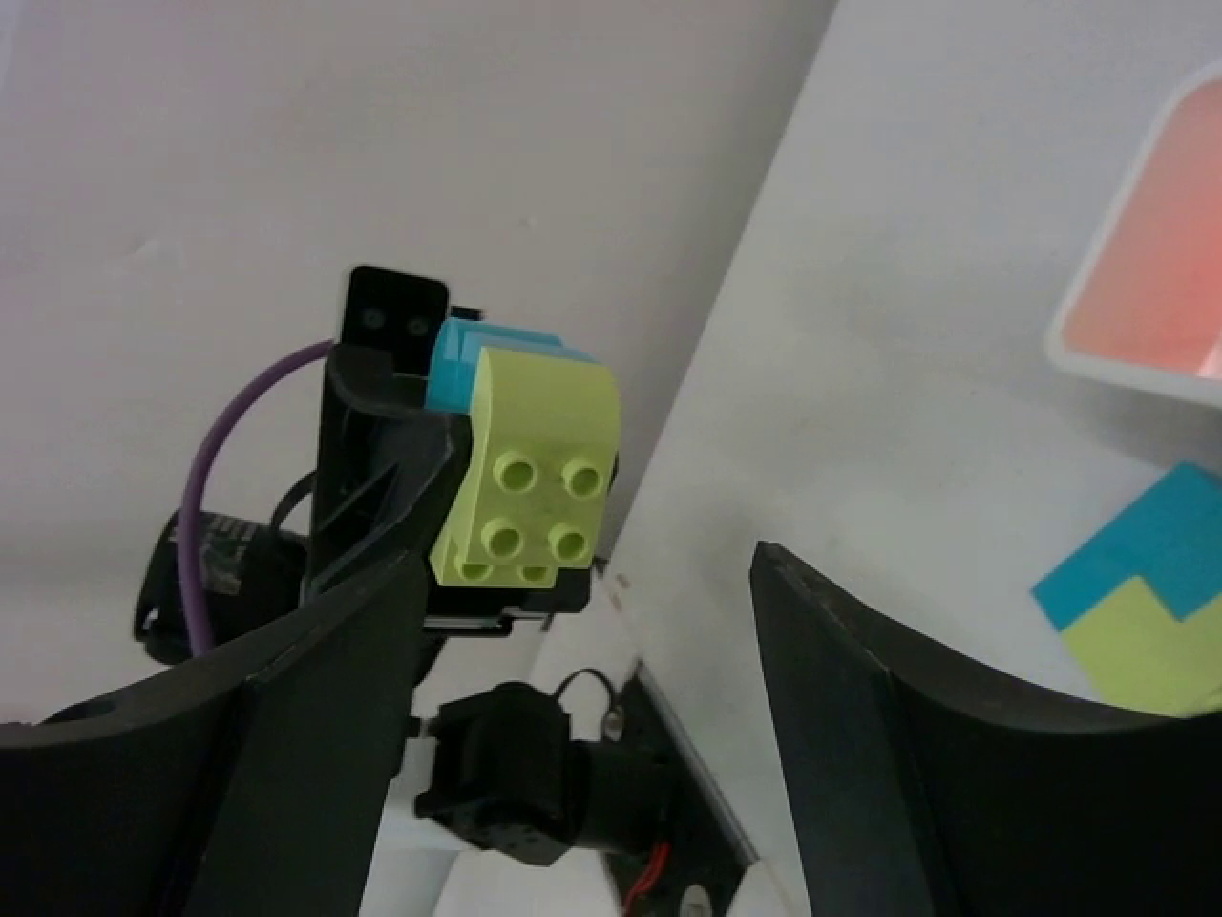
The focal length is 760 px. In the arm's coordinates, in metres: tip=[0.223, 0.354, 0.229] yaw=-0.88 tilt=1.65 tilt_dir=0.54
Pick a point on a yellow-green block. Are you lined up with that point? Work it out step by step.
Yellow-green block: pixel (1148, 660)
Where the gripper would land, going straight down: right of the image
Gap right in the image ~ 0.010 m, ignoring height (the point only appears left of the landing spot because of the viewpoint)
Gap up in the image ~ 0.026 m
Image right, in the arm's axes = (cos(yaw), sin(yaw)) = (cos(-0.88), sin(-0.88)) = (0.637, -0.771)
Image up, in the arm's axes = (-sin(yaw), cos(yaw)) = (0.771, 0.637)
Move = gap right * image right + gap up * image up = 0.010 * (0.637, -0.771) + 0.026 * (0.771, 0.637) = (0.026, 0.009) m
Target = tip + move = (0.223, 0.354) + (0.026, 0.009) = (0.249, 0.363) m
Length of the move = sqrt(0.026**2 + 0.009**2) = 0.028 m
Lined up (within 0.02 m)? 0.028 >= 0.02, so no
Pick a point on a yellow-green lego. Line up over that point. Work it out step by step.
Yellow-green lego: pixel (524, 520)
Where the gripper would land, going straight down: right of the image
Gap right in the image ~ -0.019 m
Gap up in the image ~ 0.025 m
Image right, in the arm's axes = (cos(yaw), sin(yaw)) = (cos(-0.88), sin(-0.88)) = (0.637, -0.771)
Image up, in the arm's axes = (-sin(yaw), cos(yaw)) = (0.771, 0.637)
Move = gap right * image right + gap up * image up = -0.019 * (0.637, -0.771) + 0.025 * (0.771, 0.637) = (0.007, 0.031) m
Target = tip + move = (0.223, 0.354) + (0.007, 0.031) = (0.230, 0.385) m
Length of the move = sqrt(0.007**2 + 0.031**2) = 0.032 m
Lined up before moving (within 0.02 m)? 0.032 >= 0.02, so no
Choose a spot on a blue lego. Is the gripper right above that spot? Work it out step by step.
Blue lego: pixel (1142, 543)
Where the gripper would land, going straight down: right of the image
Gap right in the image ~ 0.028 m, ignoring height (the point only appears left of the landing spot because of the viewpoint)
Gap up in the image ~ 0.056 m
Image right, in the arm's axes = (cos(yaw), sin(yaw)) = (cos(-0.88), sin(-0.88)) = (0.637, -0.771)
Image up, in the arm's axes = (-sin(yaw), cos(yaw)) = (0.771, 0.637)
Move = gap right * image right + gap up * image up = 0.028 * (0.637, -0.771) + 0.056 * (0.771, 0.637) = (0.061, 0.014) m
Target = tip + move = (0.223, 0.354) + (0.061, 0.014) = (0.284, 0.368) m
Length of the move = sqrt(0.061**2 + 0.014**2) = 0.063 m
Lined up (within 0.02 m)? 0.063 >= 0.02, so no
